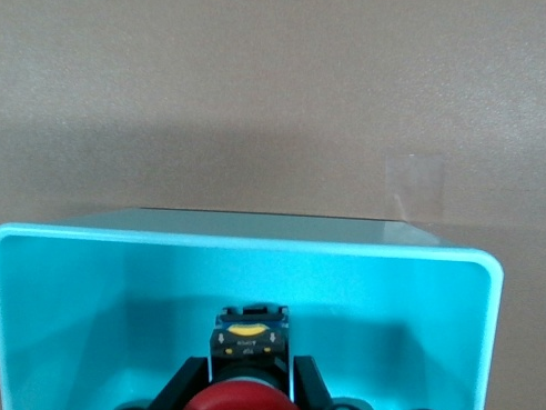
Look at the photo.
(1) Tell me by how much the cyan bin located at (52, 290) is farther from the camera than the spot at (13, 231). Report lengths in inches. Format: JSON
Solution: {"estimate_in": 0.9}
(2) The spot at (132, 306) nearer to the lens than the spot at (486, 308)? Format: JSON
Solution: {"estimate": false}
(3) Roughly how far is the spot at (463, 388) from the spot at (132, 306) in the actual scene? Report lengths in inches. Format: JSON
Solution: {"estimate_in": 5.6}
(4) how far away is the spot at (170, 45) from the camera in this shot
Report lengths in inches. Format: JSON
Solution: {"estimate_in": 7.0}
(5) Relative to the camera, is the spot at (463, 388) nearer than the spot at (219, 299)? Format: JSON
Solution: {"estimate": true}
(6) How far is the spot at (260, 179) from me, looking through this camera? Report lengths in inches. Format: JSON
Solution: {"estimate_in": 7.2}
